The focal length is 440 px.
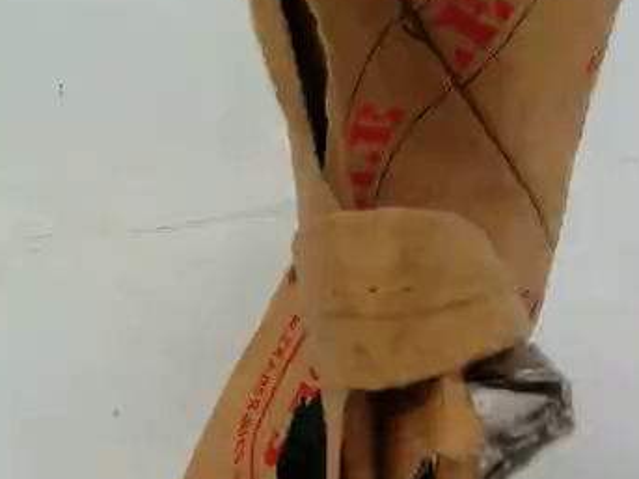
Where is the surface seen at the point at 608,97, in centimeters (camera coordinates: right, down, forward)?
(42.4, -20.6, 66.2)

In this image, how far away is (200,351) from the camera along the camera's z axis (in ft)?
2.495

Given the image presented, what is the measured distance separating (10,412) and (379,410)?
98.7 cm

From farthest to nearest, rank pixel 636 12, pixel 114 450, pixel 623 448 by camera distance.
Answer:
pixel 114 450 → pixel 636 12 → pixel 623 448

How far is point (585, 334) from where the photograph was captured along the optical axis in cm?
60.9

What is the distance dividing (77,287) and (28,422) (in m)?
0.273

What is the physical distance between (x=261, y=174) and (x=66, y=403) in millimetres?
553

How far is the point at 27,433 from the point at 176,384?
0.327 m

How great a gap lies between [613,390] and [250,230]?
0.620m

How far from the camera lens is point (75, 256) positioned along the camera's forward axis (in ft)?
2.807

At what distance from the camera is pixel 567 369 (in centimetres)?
60.0

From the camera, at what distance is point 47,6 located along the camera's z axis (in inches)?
37.97

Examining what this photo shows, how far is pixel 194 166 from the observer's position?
32.43 inches

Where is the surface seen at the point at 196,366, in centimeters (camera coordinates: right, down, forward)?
(-21.4, 22.0, 75.7)

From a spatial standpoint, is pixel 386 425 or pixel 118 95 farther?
pixel 118 95

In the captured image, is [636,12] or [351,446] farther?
[636,12]

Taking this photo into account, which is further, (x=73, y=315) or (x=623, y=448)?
(x=73, y=315)

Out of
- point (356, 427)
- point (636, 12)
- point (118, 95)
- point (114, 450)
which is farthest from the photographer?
point (118, 95)

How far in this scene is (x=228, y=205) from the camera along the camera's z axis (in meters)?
0.794

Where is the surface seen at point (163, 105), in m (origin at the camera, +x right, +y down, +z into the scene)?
(-0.275, -0.230, 0.861)

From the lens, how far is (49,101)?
92.6 centimetres

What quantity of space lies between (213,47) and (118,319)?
506mm

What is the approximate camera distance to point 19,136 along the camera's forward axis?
3.059 feet
